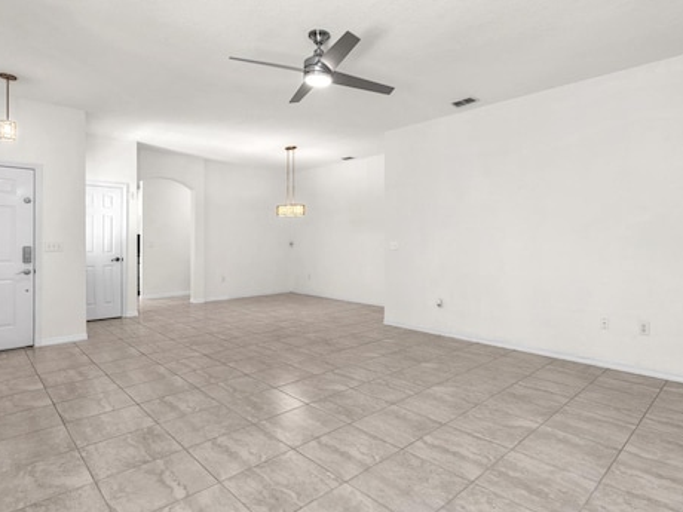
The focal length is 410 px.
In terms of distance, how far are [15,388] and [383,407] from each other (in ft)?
10.5

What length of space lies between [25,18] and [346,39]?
2371 millimetres

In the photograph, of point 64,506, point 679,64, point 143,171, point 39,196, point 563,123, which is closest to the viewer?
point 64,506

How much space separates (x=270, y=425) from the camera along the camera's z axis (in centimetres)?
297

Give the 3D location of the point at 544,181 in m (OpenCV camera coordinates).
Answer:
(2.25, -0.83, 4.40)

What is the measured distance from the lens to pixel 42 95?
4.68 m

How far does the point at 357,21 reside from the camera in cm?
293

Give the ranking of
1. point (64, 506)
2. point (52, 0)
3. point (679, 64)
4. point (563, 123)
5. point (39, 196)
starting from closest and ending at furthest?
point (64, 506) < point (52, 0) < point (679, 64) < point (563, 123) < point (39, 196)

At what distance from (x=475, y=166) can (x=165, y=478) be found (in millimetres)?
4418

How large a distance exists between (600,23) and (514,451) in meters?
3.11

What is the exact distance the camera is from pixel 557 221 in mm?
4313

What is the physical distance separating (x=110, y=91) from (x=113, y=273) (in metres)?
3.30

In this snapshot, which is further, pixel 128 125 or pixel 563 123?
pixel 128 125

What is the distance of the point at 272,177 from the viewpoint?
9.53 meters

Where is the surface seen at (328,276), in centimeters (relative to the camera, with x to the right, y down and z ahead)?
(-25, 43, 900)

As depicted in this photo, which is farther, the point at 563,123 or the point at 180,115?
the point at 180,115

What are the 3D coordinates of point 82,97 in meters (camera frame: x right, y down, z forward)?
(-2.91, -1.81, 4.70)

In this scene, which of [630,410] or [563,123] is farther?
[563,123]

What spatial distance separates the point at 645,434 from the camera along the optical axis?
2711 mm

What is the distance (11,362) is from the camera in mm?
4533

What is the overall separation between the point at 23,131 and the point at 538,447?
6031 mm

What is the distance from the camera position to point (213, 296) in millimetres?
8687

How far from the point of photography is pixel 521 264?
15.2ft
